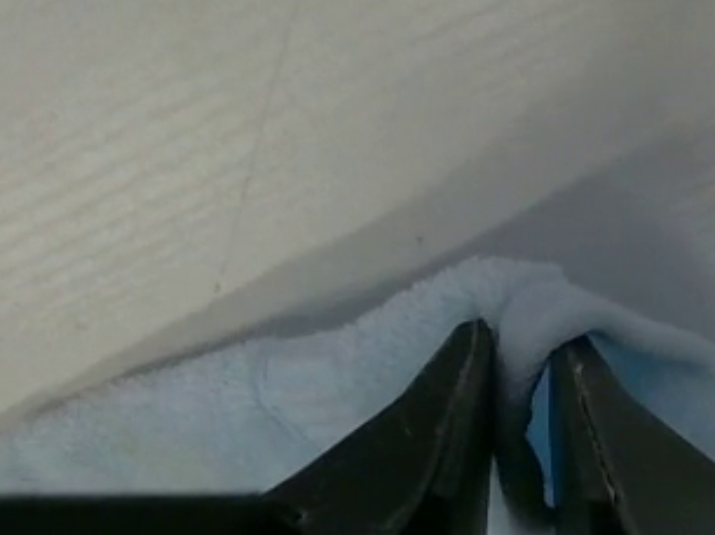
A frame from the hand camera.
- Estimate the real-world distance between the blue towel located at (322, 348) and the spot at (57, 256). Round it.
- 6 cm.
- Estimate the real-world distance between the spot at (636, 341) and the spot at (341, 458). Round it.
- 11 cm.
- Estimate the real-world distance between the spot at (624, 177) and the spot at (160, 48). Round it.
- 10 cm.
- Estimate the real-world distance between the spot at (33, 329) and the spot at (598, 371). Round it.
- 16 cm.
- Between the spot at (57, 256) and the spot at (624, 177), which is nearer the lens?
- The spot at (624, 177).
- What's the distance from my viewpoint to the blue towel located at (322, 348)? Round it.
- 21 cm.
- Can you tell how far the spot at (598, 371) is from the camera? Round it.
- 11 cm.
